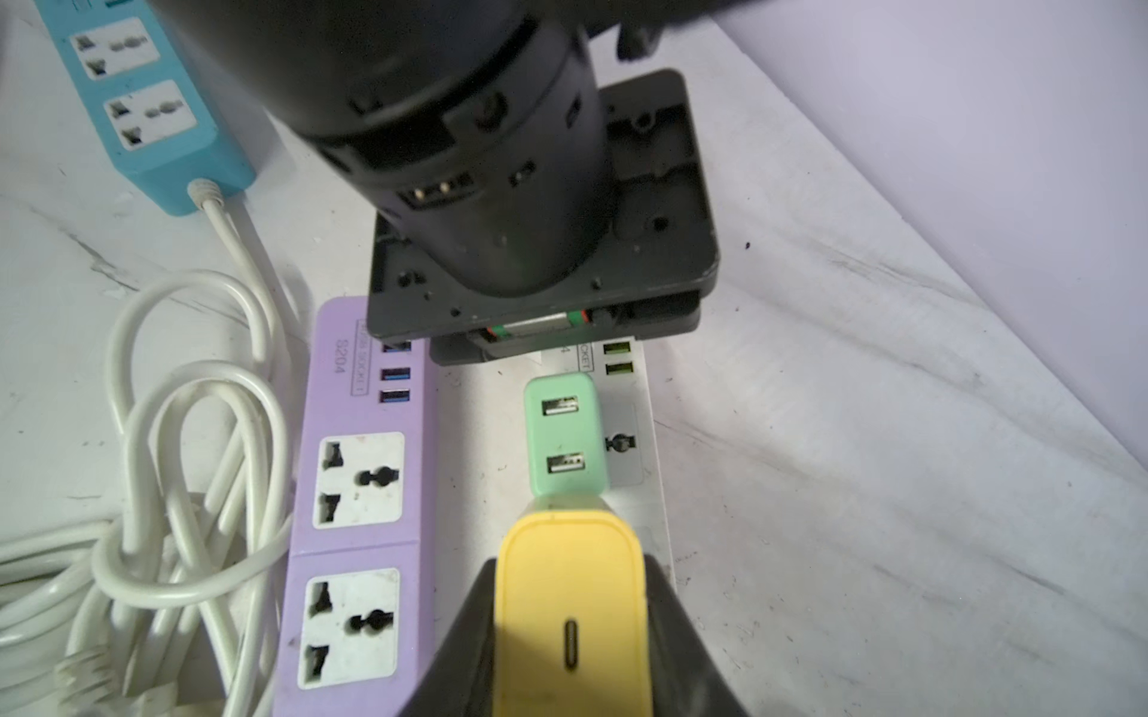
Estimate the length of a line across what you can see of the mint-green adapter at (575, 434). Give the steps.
Physical span ≈ 2.6 cm
Edges: (527, 440), (603, 431)
Span in pixels = √((603 - 527)² + (440 - 431)²) = 77 px
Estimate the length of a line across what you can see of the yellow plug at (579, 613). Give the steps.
Physical span ≈ 2.8 cm
Edges: (494, 613), (646, 613)
Span in pixels = 646 - 494 = 152 px
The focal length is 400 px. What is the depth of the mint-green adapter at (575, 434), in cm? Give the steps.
Distance = focal length · physical span / span in pixels = 400 · 2.6 / 77 = 13.5 cm
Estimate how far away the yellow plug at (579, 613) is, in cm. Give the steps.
Distance = focal length · physical span / span in pixels = 400 · 2.8 / 152 = 7.4 cm
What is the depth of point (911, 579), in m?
0.21
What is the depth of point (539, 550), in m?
0.08
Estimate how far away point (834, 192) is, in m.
0.29
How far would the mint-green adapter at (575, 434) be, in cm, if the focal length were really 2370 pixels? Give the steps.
Distance = focal length · physical span / span in pixels = 2370 · 2.6 / 77 = 80.0 cm
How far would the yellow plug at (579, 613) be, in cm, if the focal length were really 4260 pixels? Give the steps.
Distance = focal length · physical span / span in pixels = 4260 · 2.8 / 152 = 78.5 cm
